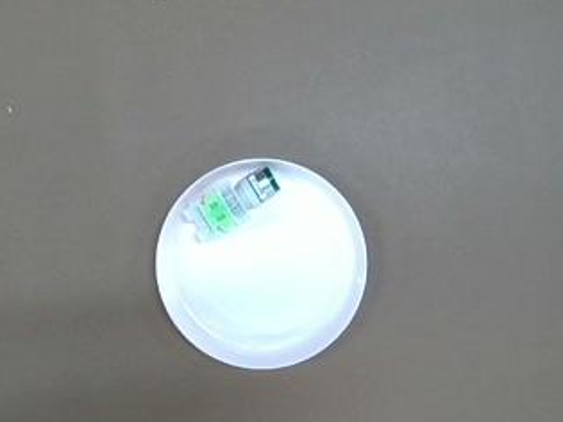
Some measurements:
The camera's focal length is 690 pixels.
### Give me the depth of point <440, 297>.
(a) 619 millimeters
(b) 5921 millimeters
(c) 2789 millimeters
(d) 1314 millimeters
(a) 619 millimeters

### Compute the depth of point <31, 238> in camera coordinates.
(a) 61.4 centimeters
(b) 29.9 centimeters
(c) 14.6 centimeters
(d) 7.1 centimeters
(a) 61.4 centimeters

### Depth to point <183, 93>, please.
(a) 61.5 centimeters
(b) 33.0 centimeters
(a) 61.5 centimeters

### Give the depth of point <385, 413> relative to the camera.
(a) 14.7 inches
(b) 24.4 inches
(b) 24.4 inches

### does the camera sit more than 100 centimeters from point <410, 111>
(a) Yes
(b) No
(b) No

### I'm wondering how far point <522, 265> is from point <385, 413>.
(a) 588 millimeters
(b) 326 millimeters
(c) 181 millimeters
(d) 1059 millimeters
(c) 181 millimeters

